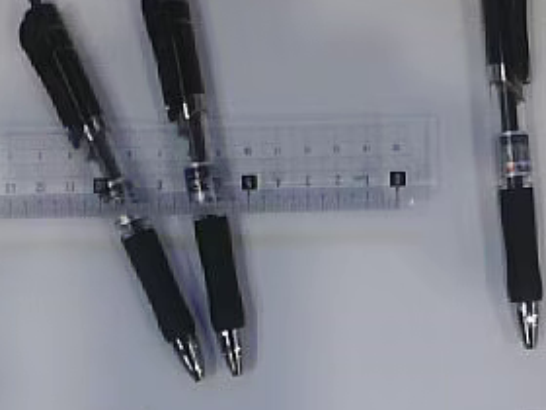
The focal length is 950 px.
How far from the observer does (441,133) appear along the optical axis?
329mm

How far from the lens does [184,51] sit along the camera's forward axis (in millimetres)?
330

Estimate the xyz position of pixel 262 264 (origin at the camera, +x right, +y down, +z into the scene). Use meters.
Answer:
(-0.004, 0.021, 0.331)

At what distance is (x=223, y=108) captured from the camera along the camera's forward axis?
0.337m

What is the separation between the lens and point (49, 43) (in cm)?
33.5

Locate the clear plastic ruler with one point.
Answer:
(311, 164)

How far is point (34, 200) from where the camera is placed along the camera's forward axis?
1.093 feet

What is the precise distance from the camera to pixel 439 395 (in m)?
0.322

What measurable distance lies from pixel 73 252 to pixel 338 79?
0.362 feet

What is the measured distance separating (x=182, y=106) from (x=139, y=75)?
0.074 ft

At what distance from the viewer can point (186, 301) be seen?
0.331 meters

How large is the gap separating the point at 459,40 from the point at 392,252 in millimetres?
77

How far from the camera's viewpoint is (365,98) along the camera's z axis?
1.090 ft

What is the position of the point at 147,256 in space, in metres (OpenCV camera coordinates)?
(-0.042, 0.018, 0.325)

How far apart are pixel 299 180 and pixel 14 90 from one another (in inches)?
4.16
